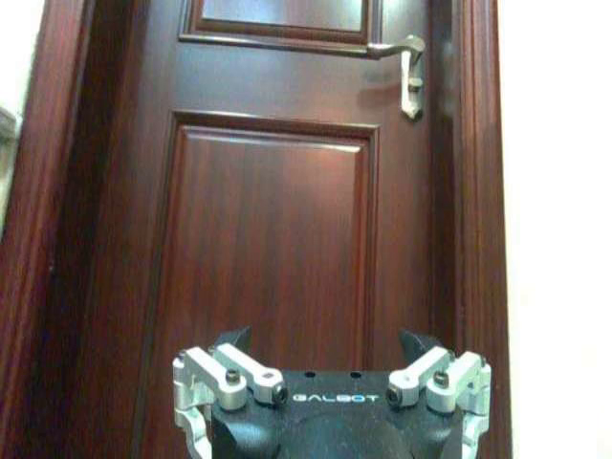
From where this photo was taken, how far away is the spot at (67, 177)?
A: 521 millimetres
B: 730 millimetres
A
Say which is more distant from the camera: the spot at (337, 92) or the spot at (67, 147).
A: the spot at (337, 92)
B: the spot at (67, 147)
A
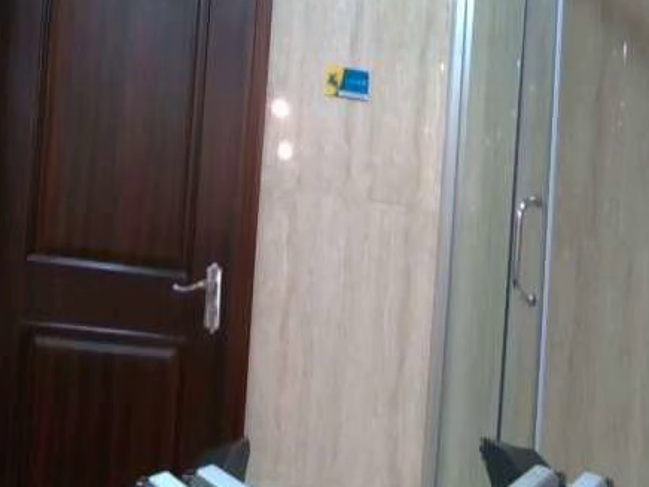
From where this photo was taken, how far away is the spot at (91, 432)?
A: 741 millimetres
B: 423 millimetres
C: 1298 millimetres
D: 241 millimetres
C
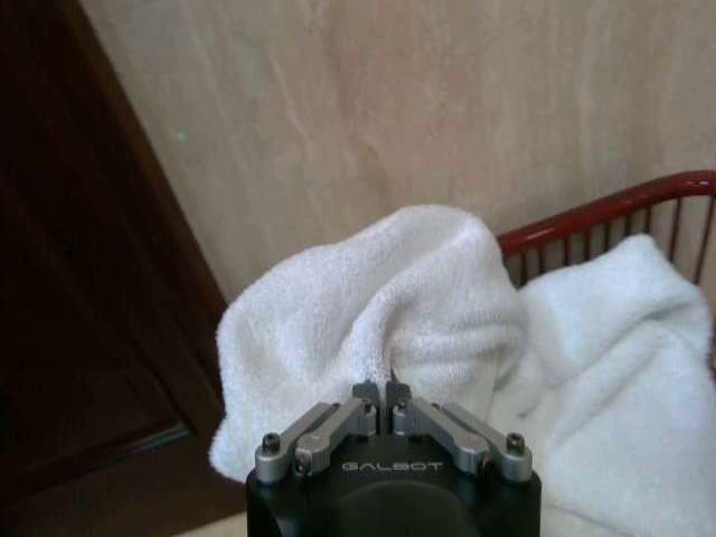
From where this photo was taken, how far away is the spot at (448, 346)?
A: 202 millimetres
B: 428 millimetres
A
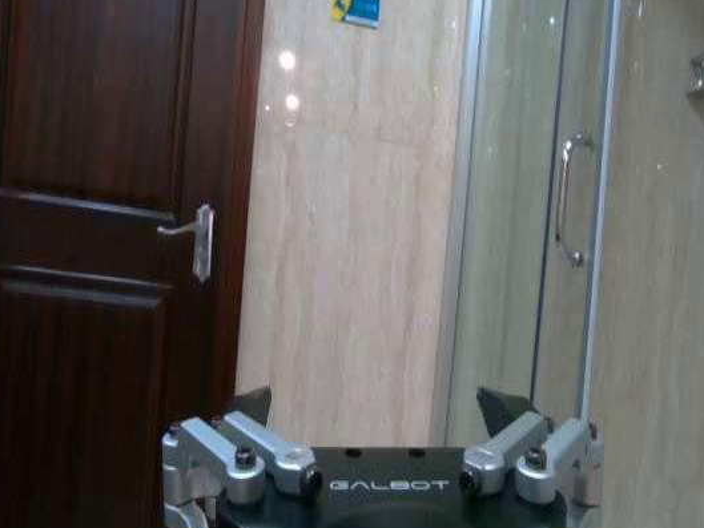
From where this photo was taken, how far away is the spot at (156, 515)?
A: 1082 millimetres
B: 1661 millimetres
A
